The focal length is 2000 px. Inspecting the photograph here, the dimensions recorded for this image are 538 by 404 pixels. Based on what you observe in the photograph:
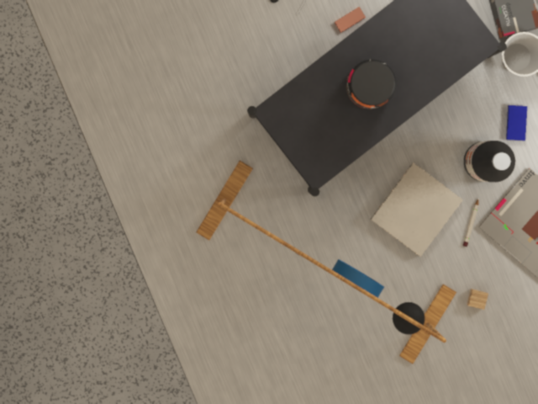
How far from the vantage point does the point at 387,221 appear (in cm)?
376.3

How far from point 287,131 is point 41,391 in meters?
1.337

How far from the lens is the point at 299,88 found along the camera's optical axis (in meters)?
3.535

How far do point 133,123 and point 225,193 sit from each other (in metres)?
0.220

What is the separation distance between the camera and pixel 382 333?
3.798m

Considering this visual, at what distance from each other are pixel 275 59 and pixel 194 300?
48.3 centimetres

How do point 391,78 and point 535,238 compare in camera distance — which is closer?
point 391,78

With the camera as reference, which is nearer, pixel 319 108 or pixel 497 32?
pixel 319 108

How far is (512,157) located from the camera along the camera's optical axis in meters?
3.589

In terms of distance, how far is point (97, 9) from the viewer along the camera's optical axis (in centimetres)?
378.5

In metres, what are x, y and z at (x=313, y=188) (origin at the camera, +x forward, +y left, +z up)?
(3.539, -0.078, 0.023)

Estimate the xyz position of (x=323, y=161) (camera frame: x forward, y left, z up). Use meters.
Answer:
(3.538, -0.096, 0.072)

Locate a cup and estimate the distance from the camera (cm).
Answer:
[521,54], 378.3 cm

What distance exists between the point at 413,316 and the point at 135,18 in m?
0.812

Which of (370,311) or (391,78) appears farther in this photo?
(370,311)

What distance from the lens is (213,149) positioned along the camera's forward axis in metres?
3.791

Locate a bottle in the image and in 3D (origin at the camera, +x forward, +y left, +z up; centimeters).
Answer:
(489, 161), at (354.4, -39.1, 7.2)

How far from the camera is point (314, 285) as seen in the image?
12.454 ft

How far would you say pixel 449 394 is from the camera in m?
3.800
